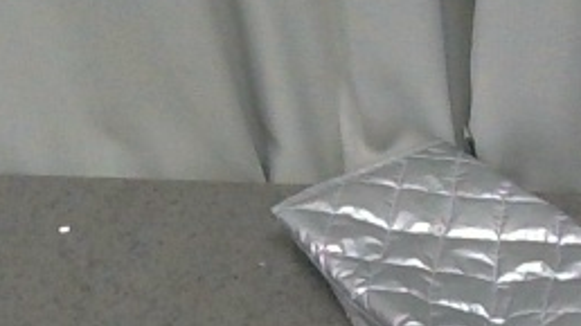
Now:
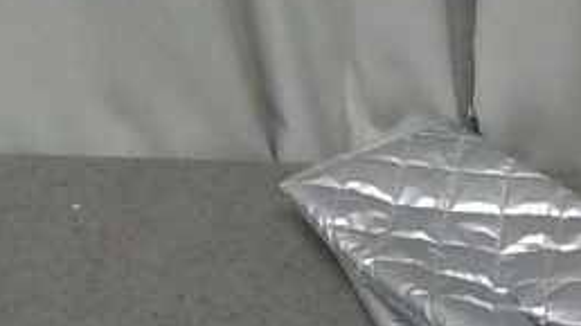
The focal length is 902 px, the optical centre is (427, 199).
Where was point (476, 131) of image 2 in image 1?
[472, 153]
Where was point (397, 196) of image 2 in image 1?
[391, 221]
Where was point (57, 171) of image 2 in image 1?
[45, 192]
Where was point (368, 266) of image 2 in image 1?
[361, 295]
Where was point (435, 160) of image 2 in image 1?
[431, 184]
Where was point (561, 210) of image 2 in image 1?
[559, 236]
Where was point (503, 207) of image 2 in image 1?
[499, 233]
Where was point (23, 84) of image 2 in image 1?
[11, 103]
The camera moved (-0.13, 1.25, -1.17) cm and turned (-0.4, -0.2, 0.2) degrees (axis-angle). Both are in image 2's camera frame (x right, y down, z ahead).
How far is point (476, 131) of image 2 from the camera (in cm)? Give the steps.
Match in image 1: (472, 153)
Lens distortion: small
Without the rotation = (472, 153) rotated by (0.4, 0.2, -0.2) degrees = (475, 147)
Parallax in y = 147 − 131 = 16 px
Pixels from centre = 147 − 199 = -52 px
Depth = (focal length × move down − pixels from centre × move ahead) ÷ parallax = (902 × 1.25 − (-52) × (-1.17)) ÷ 16 = (1127.5 − 60.84) ÷ 16 = 1066.66 ÷ 16 = 66.7 cm
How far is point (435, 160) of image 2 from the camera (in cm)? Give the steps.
Match in image 1: (431, 184)
Lens distortion: small
Without the rotation = (431, 184) rotated by (0.4, 0.2, -0.2) degrees = (434, 178)
Parallax in y = 178 − 160 = 18 px
Pixels from centre = 178 − 199 = -21 px
Depth = (focal length × move down − pixels from centre × move ahead) ÷ parallax = (902 × 1.25 − (-21) × (-1.17)) ÷ 18 = (1127.5 − 24.57) ÷ 18 = 1102.93 ÷ 18 = 61.3 cm
